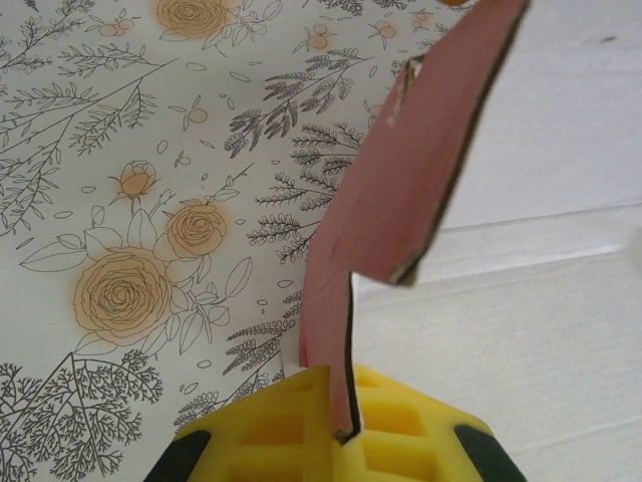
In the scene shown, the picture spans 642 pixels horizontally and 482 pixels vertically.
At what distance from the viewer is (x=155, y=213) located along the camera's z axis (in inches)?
7.15

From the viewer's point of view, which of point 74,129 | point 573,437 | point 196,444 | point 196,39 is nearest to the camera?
point 196,444

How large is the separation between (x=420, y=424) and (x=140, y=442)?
12.6cm

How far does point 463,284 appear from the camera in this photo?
190mm

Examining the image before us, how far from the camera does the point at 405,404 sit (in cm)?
7.2

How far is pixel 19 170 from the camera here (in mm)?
180

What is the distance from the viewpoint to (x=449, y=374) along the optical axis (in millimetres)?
172

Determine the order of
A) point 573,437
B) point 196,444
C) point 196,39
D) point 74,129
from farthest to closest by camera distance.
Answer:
1. point 196,39
2. point 74,129
3. point 573,437
4. point 196,444

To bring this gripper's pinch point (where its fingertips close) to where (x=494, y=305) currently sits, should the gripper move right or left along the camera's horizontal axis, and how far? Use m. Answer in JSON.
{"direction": "right", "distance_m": 0.080}

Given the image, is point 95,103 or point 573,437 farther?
point 95,103

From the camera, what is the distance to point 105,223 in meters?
0.176

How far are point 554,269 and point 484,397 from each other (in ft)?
0.256

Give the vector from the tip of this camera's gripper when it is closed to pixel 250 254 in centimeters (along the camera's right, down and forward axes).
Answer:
(-3.6, -2.8, 8.7)

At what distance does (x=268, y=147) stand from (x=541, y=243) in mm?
150

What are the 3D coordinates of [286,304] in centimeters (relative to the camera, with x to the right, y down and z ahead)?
(-1.7, 2.8, 17.4)

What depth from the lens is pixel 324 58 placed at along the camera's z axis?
0.763 ft

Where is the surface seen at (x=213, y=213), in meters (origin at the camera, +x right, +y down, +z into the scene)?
(-0.053, -0.013, 0.186)

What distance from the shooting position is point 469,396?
0.558 feet

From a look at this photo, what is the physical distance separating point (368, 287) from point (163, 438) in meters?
0.104

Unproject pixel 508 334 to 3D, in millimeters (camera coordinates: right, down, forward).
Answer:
(86, 44, 183)

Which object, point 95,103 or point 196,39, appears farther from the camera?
point 196,39

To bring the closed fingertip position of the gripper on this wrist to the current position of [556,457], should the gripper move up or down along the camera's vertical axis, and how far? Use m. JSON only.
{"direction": "down", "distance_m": 0.058}

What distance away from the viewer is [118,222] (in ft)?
0.582

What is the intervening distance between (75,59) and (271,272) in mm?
159

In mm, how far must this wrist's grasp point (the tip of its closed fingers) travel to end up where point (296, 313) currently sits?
80

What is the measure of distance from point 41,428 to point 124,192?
0.332 ft

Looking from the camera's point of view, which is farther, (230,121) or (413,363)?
(230,121)
